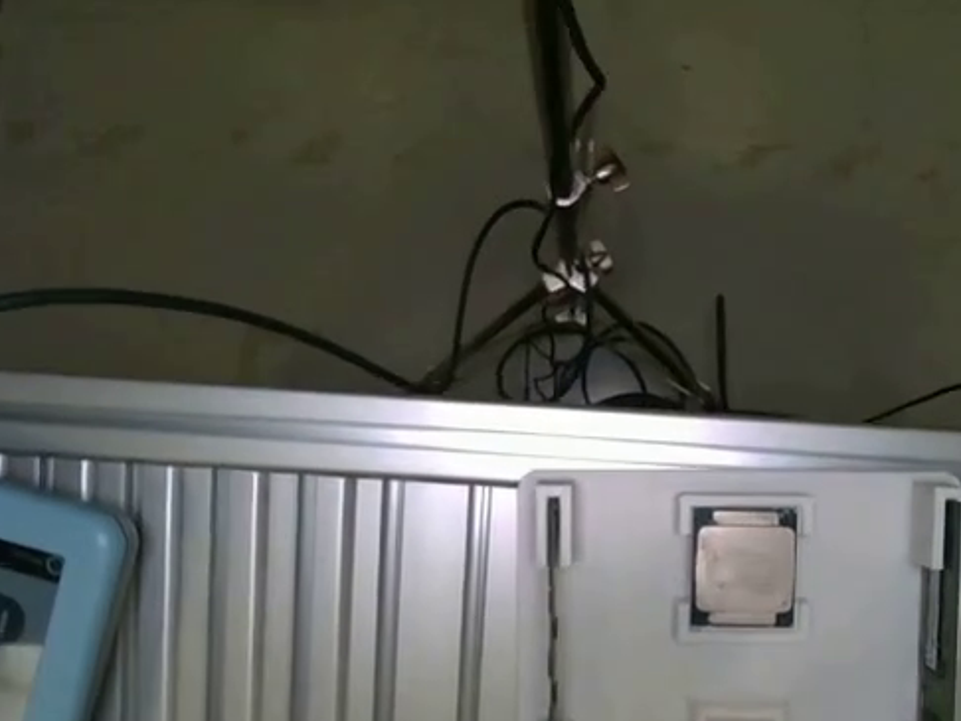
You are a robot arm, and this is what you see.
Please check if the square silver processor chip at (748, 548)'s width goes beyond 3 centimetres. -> Yes
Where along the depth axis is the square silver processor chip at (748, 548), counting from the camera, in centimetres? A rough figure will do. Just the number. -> 33
